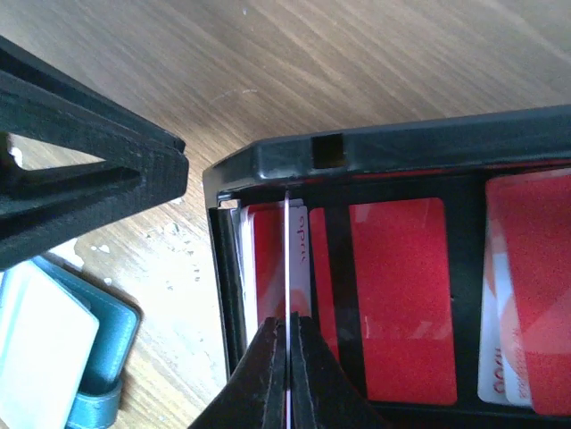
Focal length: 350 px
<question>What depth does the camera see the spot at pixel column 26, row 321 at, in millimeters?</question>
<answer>191 millimeters from the camera.</answer>
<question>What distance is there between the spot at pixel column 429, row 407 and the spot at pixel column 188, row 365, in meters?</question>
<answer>Best guess: 0.116 meters.</answer>
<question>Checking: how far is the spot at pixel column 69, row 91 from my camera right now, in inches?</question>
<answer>Approximately 4.6 inches.</answer>
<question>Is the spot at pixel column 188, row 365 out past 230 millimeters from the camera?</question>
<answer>No</answer>
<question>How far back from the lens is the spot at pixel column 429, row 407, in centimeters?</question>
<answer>Close to 14.4 centimeters.</answer>
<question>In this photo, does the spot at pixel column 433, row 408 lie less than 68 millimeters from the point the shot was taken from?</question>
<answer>No</answer>
